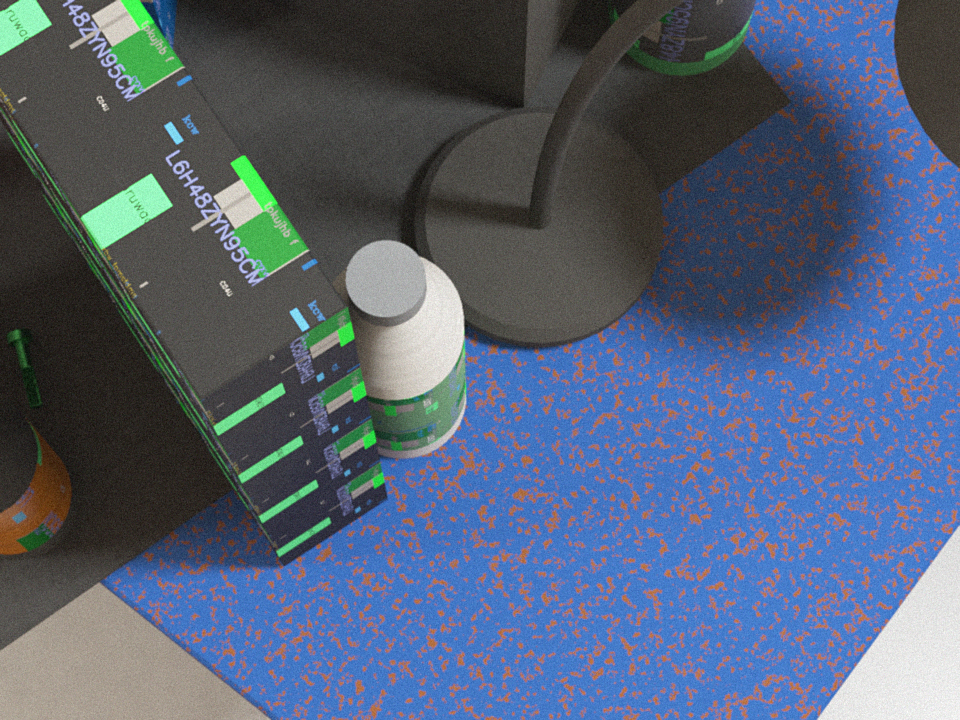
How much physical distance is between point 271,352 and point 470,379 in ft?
1.035

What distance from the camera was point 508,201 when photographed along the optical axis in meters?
1.008

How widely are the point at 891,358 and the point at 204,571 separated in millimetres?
323

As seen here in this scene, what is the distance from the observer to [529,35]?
3.148 ft

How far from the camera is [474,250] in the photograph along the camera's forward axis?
1002 mm

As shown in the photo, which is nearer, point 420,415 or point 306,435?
point 306,435

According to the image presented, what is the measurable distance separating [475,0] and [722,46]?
13.8 cm

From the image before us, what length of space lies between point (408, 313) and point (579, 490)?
193 mm

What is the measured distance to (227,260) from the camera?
706 mm

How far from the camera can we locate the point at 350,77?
104.4cm

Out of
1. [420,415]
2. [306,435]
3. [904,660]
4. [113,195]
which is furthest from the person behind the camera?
[904,660]

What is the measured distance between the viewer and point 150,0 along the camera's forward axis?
0.984m

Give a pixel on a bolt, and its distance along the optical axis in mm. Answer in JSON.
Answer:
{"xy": [26, 364], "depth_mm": 998}

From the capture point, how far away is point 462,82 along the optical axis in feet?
3.405

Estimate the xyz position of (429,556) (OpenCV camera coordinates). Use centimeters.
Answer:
(-2.2, 8.7, 98.6)

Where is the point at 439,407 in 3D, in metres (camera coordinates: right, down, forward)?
(-0.017, 0.020, 0.931)

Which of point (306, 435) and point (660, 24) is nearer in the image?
point (306, 435)

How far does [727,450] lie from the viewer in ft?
3.274
